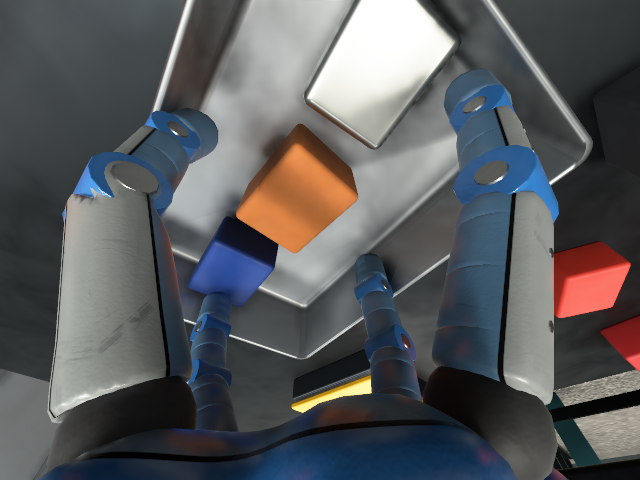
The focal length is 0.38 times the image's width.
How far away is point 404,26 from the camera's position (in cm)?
9.3

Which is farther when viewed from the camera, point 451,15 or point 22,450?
point 22,450

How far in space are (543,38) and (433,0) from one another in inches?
2.48

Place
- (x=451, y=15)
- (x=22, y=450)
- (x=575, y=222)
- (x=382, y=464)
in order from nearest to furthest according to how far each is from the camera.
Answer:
1. (x=382, y=464)
2. (x=451, y=15)
3. (x=575, y=222)
4. (x=22, y=450)

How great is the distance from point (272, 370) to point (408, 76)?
320mm

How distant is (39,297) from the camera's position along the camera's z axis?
8.87 inches

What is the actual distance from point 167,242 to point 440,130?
0.14m

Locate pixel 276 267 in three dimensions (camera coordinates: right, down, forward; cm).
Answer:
(-3.3, 2.1, 20.1)

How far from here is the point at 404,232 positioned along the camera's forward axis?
0.548ft

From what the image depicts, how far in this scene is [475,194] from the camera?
0.06m

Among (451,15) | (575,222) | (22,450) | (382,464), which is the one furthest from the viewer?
(22,450)

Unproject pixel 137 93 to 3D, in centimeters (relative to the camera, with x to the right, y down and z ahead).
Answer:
(-9.0, -7.2, 12.9)

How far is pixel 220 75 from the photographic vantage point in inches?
4.79

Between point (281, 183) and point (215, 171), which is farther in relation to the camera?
point (215, 171)

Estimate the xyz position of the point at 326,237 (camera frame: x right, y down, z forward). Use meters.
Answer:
(0.005, -0.002, 0.183)

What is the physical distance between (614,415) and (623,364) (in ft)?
13.73

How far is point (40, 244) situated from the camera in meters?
0.19

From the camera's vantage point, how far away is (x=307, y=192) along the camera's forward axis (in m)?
0.12

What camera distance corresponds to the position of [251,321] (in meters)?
0.19

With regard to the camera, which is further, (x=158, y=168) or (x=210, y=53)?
(x=210, y=53)

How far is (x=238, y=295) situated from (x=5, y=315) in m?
0.24

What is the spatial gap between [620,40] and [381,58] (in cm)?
11.5

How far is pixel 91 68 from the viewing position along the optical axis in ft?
0.40
